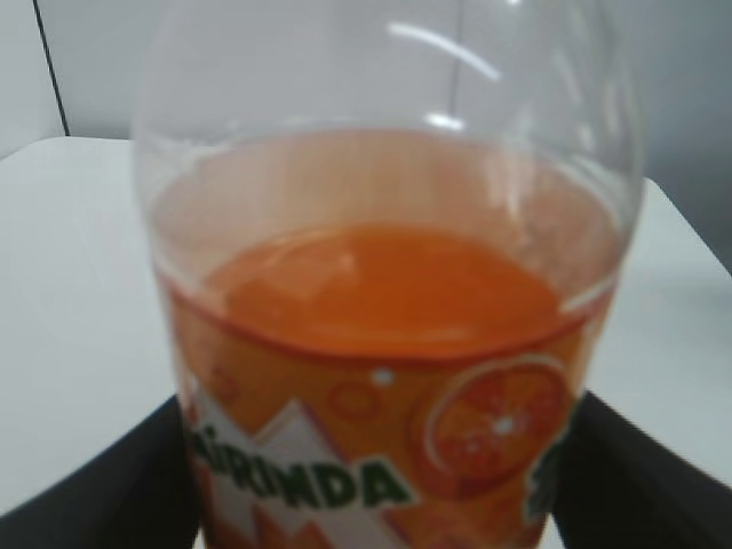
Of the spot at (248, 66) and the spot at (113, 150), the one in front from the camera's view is the spot at (248, 66).
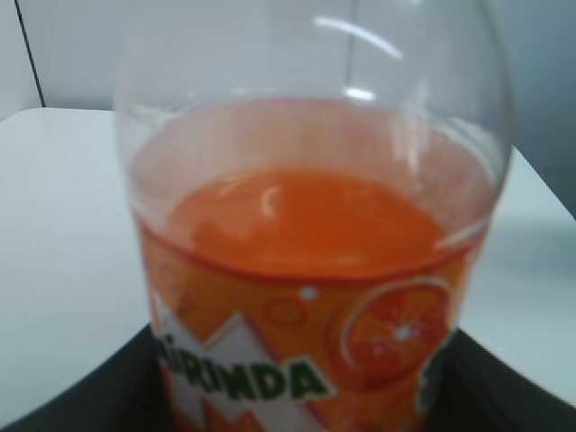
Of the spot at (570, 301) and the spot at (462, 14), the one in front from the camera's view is the spot at (570, 301).
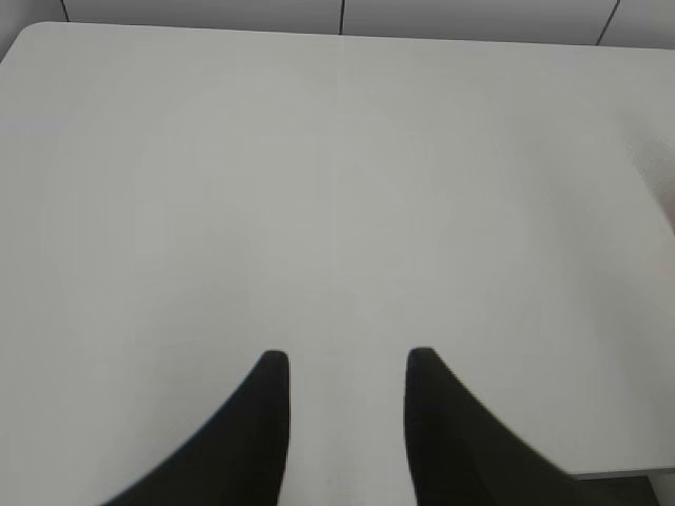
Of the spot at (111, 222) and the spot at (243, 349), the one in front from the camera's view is the spot at (243, 349).
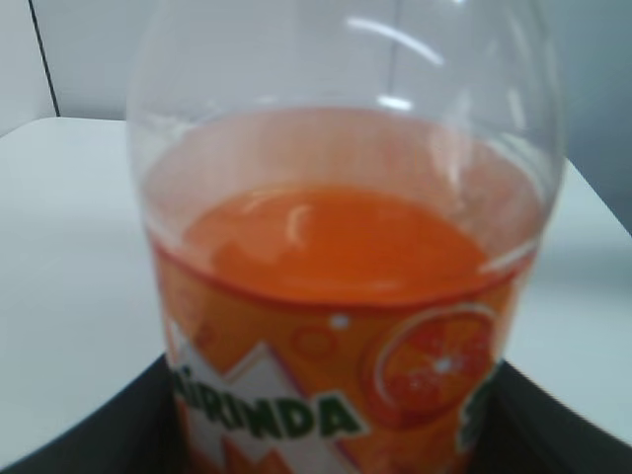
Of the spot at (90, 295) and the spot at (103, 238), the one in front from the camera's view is the spot at (90, 295).
